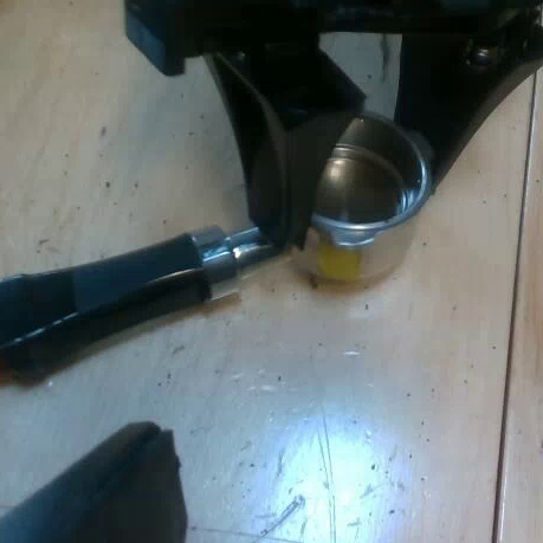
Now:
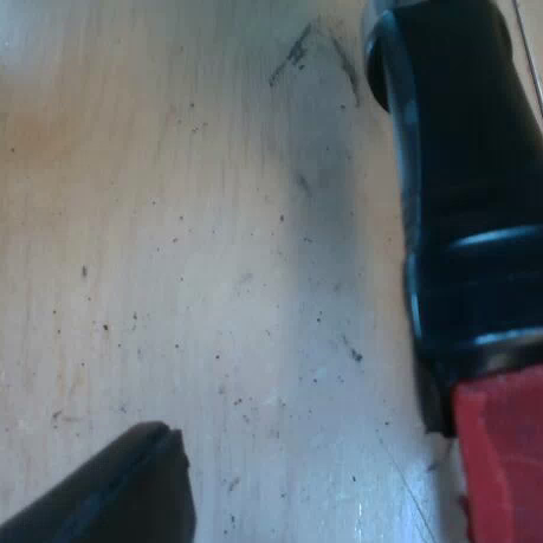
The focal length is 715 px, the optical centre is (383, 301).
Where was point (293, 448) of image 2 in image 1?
[237, 338]
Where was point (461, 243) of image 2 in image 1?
moved
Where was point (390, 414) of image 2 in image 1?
[326, 337]
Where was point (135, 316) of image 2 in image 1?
[136, 184]
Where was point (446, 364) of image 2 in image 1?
moved
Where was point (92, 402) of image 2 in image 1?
[77, 243]
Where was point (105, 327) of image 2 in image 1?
[108, 184]
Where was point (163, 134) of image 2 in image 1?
hidden
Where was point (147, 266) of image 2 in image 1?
[160, 147]
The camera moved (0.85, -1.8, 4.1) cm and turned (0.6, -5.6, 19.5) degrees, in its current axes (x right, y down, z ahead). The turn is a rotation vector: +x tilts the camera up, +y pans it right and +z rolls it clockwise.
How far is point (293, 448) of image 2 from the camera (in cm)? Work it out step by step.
In image 1: (237, 338)
Lens distortion: small
Without the rotation = (237, 338) rotated by (-0.6, 5.6, -19.5) degrees = (329, 379)
Shift in y = 379 − 448 = -69 px
Pixels from centre = 379 − 301 = 78 px
Depth = (focal length × move down − pixels from centre × move ahead) / shift = (715 × (-1.8) − 78 × 4.1) / (-69) = (-1287 − 319.8) / (-69) = -1606.8 / (-69) = 23.3 cm
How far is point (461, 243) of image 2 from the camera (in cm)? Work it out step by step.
In image 1: it moved, so can't triangulate
Depth ≈ 9.4 cm
